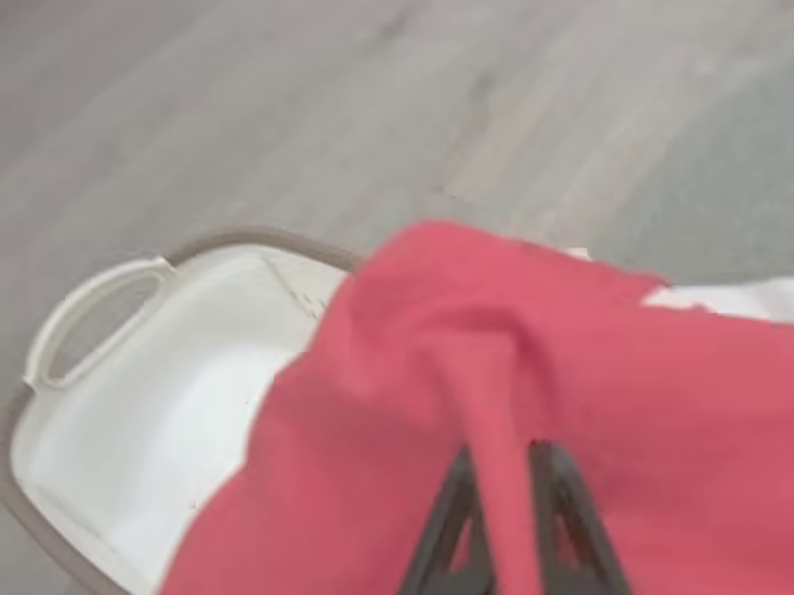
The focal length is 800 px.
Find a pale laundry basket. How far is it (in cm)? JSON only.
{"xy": [95, 310], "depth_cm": 54.8}
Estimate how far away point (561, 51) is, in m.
0.889
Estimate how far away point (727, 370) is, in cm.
12.3
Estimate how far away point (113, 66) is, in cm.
99.1
